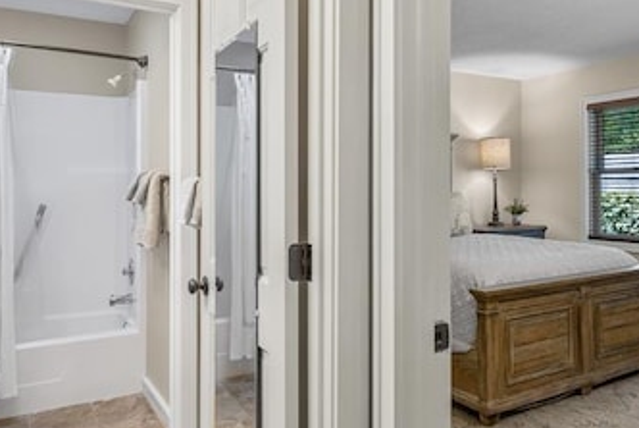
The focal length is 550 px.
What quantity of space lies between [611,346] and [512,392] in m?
0.90

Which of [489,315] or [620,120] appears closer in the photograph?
[489,315]

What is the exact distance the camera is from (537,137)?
19.7ft

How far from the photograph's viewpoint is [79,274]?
4084 millimetres

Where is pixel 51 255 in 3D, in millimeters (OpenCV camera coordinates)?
(-1807, 274, 4007)

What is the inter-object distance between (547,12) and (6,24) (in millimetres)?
3642

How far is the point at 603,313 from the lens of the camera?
332 cm

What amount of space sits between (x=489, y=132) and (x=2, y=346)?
482 cm

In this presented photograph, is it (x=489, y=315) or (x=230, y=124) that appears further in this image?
(x=489, y=315)

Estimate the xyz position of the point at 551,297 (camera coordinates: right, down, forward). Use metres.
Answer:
(1.36, 0.48, 3.11)

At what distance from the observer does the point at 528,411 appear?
10.0 ft

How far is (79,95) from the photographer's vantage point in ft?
13.2

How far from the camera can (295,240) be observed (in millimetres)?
1301

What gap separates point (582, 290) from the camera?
3224mm

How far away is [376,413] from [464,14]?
134 inches

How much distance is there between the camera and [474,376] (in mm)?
2977

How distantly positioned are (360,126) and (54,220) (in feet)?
11.1

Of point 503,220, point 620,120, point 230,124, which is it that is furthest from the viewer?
point 503,220

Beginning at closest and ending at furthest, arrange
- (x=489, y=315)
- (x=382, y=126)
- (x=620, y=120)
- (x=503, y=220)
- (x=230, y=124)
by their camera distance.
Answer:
(x=382, y=126) → (x=230, y=124) → (x=489, y=315) → (x=620, y=120) → (x=503, y=220)

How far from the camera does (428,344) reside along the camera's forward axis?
117 cm

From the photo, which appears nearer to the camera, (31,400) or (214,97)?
(214,97)

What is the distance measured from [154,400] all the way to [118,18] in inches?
99.4

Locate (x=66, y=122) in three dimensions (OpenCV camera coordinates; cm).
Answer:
(-172, -64, 400)
